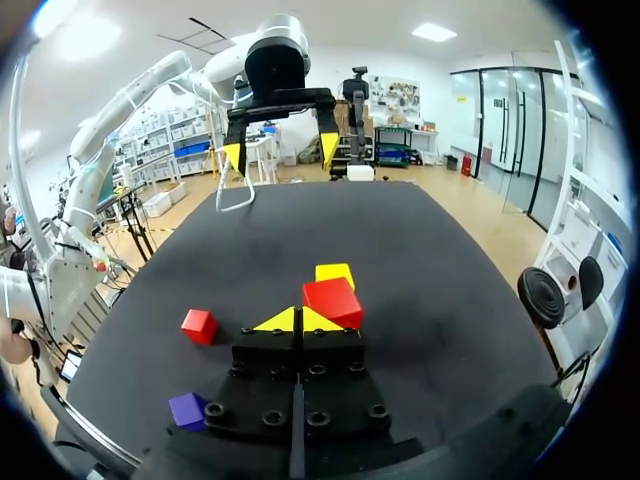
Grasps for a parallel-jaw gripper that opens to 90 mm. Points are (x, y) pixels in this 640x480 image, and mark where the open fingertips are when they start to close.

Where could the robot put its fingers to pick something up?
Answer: [[180, 328], [225, 340]]

